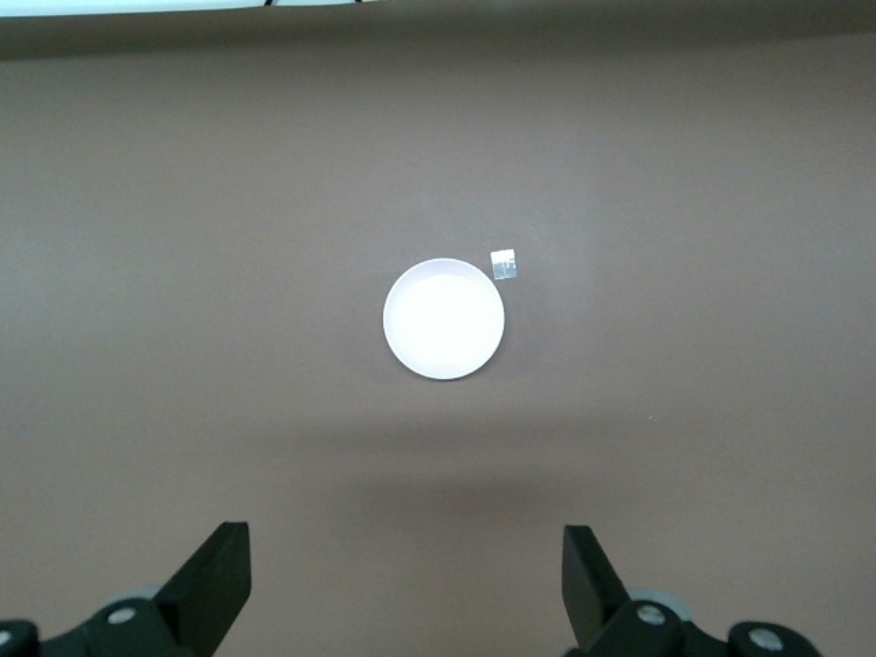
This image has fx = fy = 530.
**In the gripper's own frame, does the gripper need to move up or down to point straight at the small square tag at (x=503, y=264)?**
Move the gripper up.

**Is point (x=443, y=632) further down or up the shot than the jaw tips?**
In the shot, point (x=443, y=632) appears further down.

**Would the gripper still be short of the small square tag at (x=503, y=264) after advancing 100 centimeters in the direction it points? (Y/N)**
N

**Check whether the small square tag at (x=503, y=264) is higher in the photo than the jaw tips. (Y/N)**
Y.

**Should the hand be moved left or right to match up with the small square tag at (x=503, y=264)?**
From what I can see, right.

